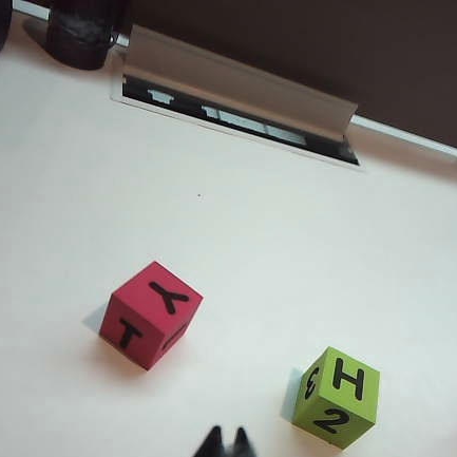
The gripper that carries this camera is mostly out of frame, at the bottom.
The gap between the jaw tips and the pinkish-red block at pixel (151, 310) is about 266 mm.
The lime green block at pixel (336, 405) is positioned to the gripper's right.
The forward offset of the lime green block at pixel (336, 405) from the gripper's fingertips along the approach axis is 200 mm.
